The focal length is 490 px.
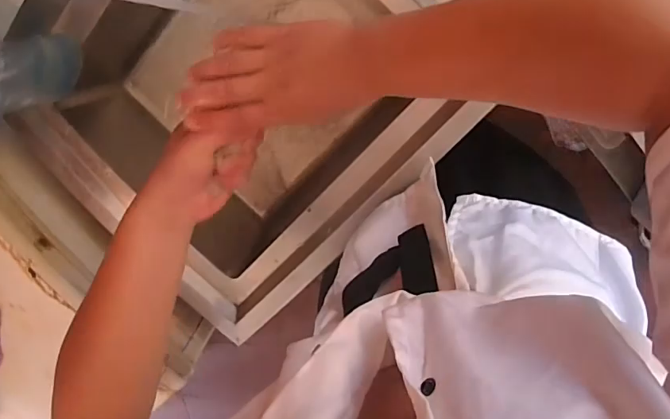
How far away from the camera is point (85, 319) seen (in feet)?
1.303

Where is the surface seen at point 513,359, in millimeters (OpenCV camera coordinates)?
(91, 78, 231)

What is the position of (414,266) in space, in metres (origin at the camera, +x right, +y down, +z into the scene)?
(0.074, 0.054, 0.454)

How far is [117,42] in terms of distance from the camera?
82.2 centimetres

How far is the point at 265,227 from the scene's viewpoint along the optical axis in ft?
2.996

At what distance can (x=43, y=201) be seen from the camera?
690mm

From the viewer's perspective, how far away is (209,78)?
1.289ft

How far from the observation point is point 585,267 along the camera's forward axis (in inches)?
17.66

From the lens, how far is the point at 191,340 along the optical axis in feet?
2.402

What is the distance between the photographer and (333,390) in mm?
264

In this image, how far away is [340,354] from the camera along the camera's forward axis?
0.283 m
